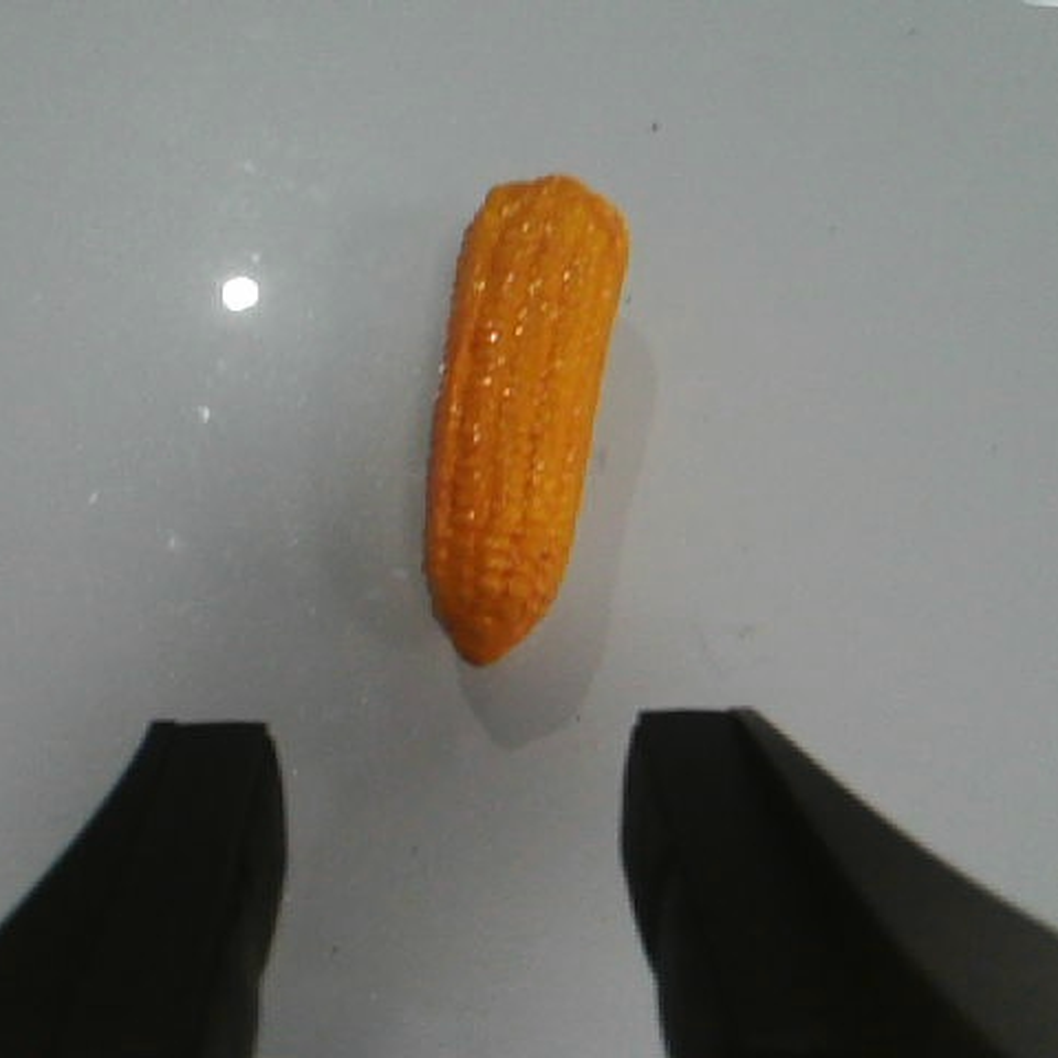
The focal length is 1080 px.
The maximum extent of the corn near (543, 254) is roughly 132 millimetres.
